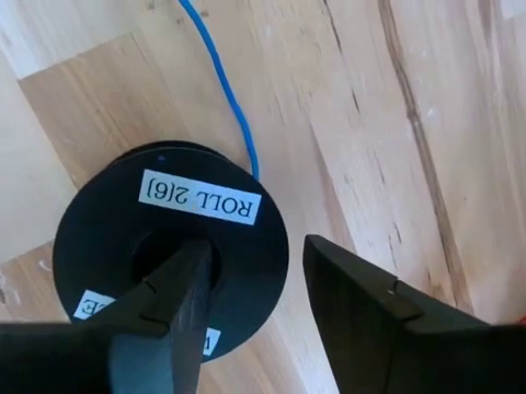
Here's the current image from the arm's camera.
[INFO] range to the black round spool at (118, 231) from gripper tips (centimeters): 4
